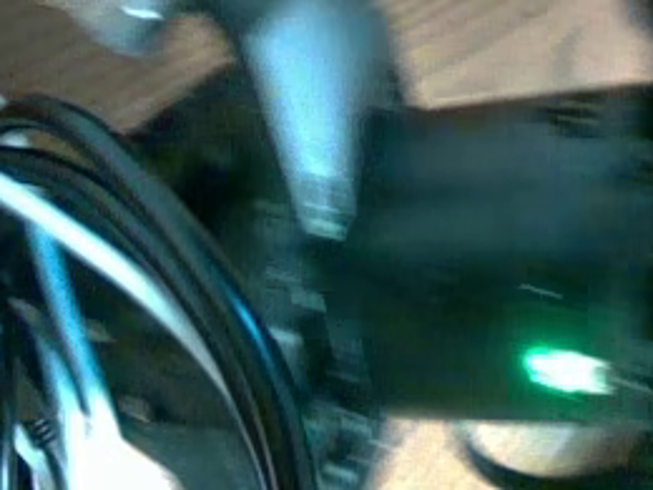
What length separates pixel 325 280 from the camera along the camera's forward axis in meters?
0.131

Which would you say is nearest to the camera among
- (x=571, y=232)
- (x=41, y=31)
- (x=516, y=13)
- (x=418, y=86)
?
(x=571, y=232)

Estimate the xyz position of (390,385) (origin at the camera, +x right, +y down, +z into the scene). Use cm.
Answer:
(1.1, 2.3, 13.4)

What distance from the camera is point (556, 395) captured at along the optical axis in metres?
0.124

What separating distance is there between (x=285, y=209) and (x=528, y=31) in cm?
27.8

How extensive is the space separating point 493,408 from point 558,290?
0.025 meters

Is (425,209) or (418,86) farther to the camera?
(418,86)

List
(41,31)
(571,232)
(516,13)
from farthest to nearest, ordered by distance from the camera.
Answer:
(516,13)
(41,31)
(571,232)

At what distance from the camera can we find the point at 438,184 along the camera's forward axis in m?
0.126

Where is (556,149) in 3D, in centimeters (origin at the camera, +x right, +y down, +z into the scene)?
(3.4, -1.4, 12.2)

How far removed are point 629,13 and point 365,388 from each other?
355mm

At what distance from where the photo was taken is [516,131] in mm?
127

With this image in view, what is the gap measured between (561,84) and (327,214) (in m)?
0.291

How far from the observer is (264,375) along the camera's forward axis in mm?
93

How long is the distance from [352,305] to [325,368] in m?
0.013

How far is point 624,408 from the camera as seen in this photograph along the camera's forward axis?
0.396ft

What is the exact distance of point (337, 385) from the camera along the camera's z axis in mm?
137

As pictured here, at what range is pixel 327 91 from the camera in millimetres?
125

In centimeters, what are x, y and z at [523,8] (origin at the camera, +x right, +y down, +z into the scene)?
(8.7, -10.4, 37.0)

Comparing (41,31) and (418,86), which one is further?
(418,86)

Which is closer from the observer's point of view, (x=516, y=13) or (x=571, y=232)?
(x=571, y=232)

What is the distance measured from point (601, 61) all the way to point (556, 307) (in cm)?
32.7

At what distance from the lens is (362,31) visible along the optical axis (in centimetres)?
13.0
